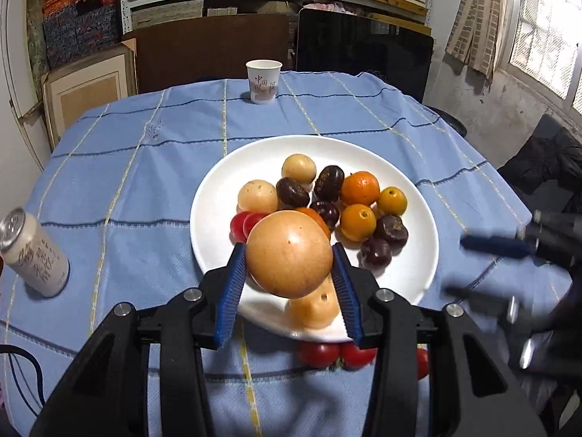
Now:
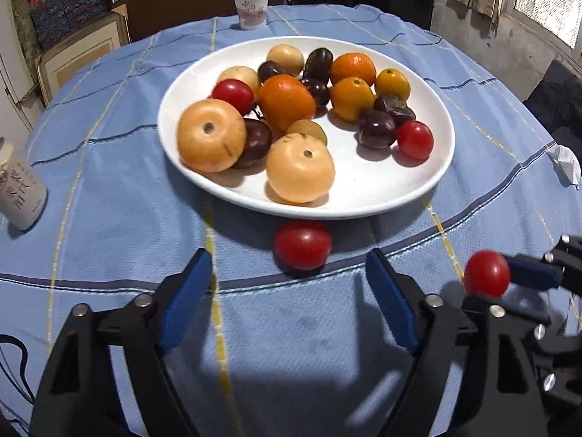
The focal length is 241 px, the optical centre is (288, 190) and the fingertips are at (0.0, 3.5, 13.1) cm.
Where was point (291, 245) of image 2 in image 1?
[310, 354]
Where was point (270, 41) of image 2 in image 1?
[284, 141]
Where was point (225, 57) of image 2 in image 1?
[243, 156]
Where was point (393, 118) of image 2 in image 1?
[391, 243]
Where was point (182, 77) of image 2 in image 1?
[206, 180]
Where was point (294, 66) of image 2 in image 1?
[307, 177]
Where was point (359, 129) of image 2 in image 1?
[362, 253]
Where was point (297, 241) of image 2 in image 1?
[314, 352]
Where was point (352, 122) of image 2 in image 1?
[356, 242]
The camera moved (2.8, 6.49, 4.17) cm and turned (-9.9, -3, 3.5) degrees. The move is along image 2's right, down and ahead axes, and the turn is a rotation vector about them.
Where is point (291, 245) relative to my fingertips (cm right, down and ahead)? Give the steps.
Same point in image 1: (310, 354)
Lens distortion: too large to triangulate
Depth by eye ≈ 12.4 cm
Right of the camera = (x - centre x) * depth / focal length = (291 - 288) * 12.4 / 241 = 0.2 cm
Down from the camera = (y - centre y) * depth / focal length = (245 - 190) * 12.4 / 241 = 2.8 cm
Offset = (right, down, depth) - fingertips = (0.2, 2.8, 12.4) - (0.0, 3.5, 13.1) = (0.2, -0.7, -0.7) cm
If I closed now, would that point be between the fingertips? yes
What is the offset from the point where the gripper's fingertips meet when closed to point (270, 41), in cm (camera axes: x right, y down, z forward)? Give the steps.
Same point in image 1: (284, 141)
Lens distortion: too large to triangulate
Depth by eye ≈ 25.8 cm
Right of the camera ≈ -2.1 cm
Down from the camera ≈ -18.4 cm
Offset = (right, down, depth) - fingertips = (-2.1, -18.4, 25.8) - (0.0, 3.5, 13.1) = (-2.1, -21.9, 12.7) cm
If I closed now, would that point be between the fingertips? no
